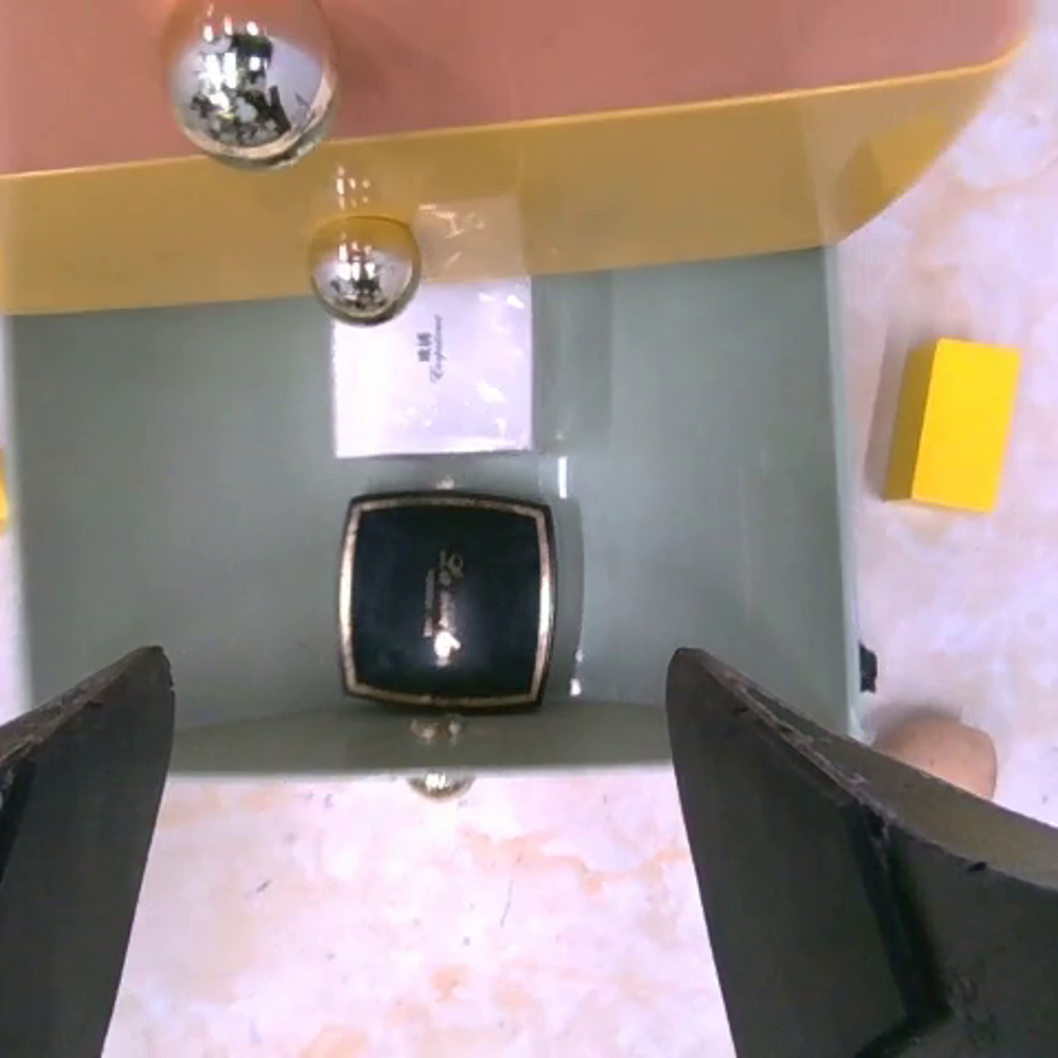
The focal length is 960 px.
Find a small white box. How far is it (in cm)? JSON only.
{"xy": [435, 373], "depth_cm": 25.8}
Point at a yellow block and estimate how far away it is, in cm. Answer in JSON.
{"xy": [962, 373], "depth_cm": 28.6}
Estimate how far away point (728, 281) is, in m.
0.270
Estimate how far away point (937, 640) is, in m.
0.310
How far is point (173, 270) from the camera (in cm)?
21.1
